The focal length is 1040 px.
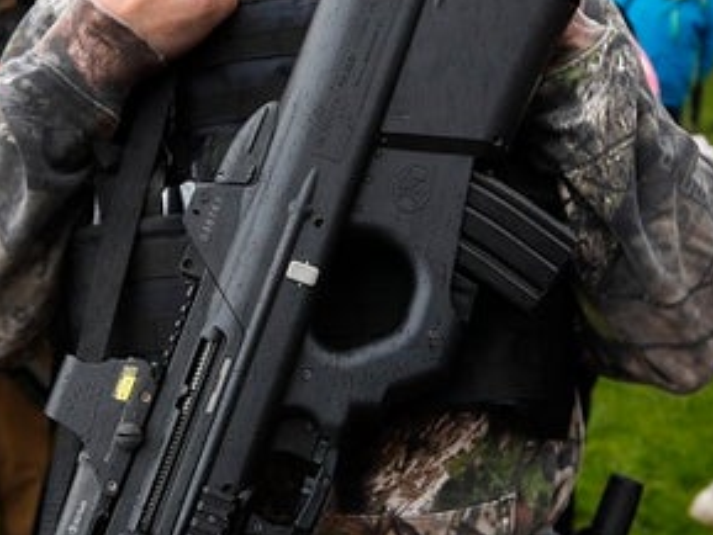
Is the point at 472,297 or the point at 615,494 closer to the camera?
the point at 472,297

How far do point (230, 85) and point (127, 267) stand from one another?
10.0 inches

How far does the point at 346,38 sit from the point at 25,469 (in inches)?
74.2

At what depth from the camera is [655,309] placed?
1368mm

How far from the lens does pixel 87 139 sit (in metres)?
1.23

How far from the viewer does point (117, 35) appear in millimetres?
1152

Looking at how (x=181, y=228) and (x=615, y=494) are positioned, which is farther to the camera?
(x=615, y=494)

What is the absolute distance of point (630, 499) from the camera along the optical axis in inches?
60.1

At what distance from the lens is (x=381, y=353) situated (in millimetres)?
1125

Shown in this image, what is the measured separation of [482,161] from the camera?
120 centimetres

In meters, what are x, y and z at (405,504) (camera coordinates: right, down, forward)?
(0.06, 0.28, 1.27)

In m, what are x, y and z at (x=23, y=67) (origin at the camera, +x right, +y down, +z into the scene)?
(-0.39, -0.23, 1.18)

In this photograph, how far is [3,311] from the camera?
1288 mm

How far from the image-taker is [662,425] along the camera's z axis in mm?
5066

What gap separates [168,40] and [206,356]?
0.36 metres

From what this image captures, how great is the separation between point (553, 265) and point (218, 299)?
373mm

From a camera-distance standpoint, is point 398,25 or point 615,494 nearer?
point 398,25

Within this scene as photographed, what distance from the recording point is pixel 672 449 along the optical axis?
190 inches

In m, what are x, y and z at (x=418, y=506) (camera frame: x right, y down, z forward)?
(0.07, 0.28, 1.27)

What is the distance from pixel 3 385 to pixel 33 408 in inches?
3.6

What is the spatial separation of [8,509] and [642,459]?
294 cm
